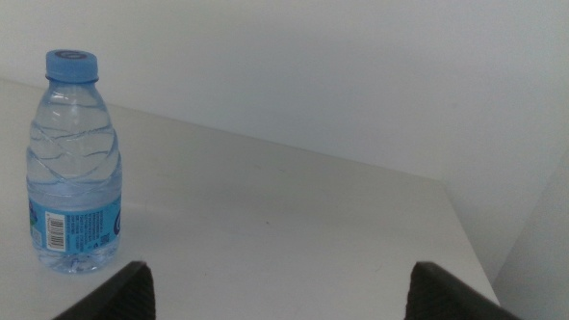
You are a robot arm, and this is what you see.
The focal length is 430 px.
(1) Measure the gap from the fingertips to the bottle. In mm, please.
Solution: 234 millimetres
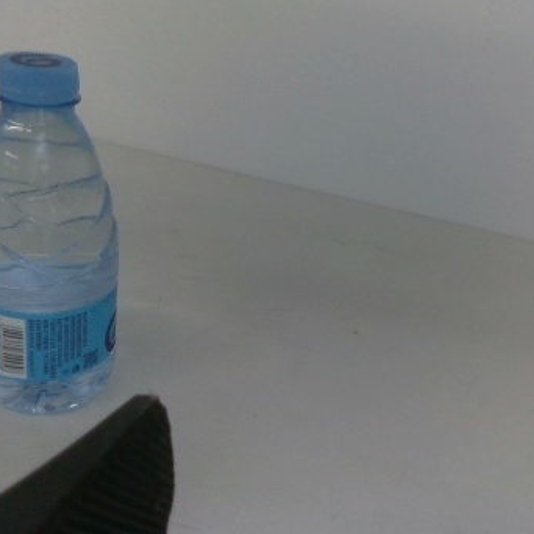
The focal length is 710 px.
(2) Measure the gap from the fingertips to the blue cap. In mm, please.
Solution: 234 millimetres
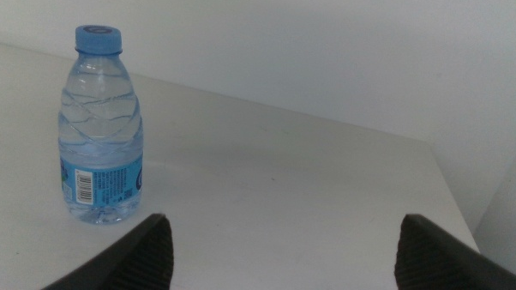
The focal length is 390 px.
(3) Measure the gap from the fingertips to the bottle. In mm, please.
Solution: 235 millimetres
